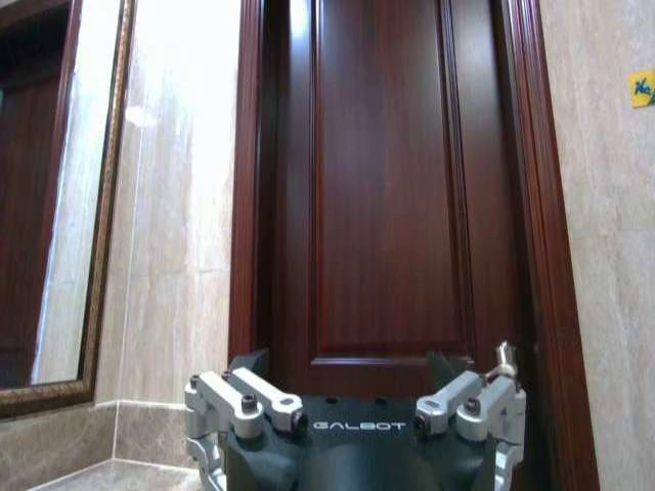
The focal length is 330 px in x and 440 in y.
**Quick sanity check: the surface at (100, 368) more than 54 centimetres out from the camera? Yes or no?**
yes

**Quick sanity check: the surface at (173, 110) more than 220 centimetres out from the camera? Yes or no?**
no

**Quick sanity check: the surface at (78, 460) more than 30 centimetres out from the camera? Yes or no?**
yes

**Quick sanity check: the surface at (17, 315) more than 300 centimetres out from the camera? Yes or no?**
no

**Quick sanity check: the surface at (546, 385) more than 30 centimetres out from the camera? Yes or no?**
yes

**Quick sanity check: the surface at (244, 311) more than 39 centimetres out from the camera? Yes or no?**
yes

